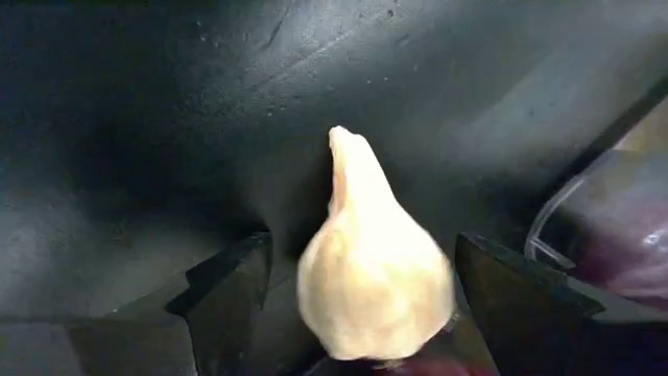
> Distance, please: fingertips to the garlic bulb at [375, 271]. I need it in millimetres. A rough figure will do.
18 mm
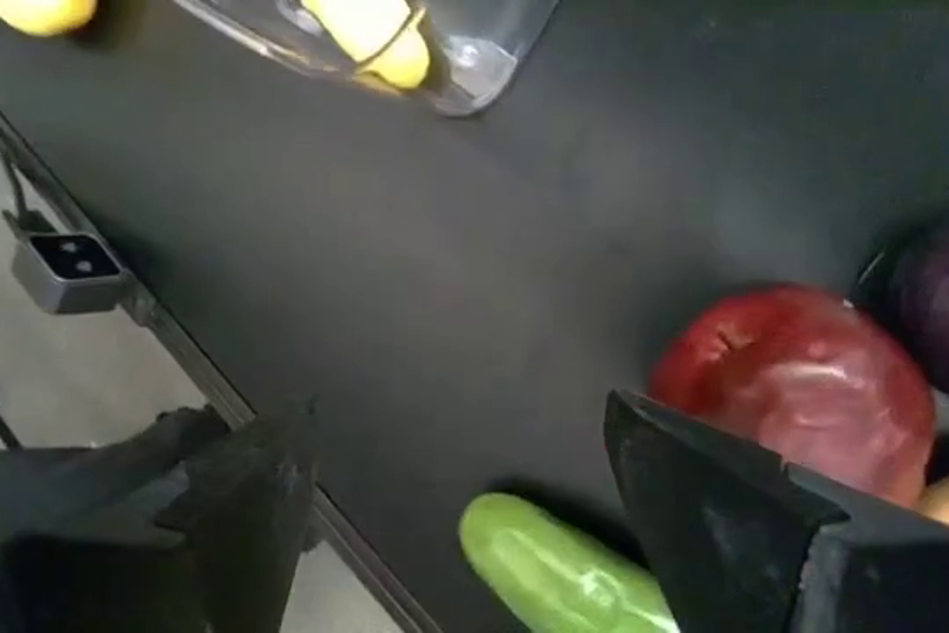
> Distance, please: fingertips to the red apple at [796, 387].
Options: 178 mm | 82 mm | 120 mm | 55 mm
120 mm
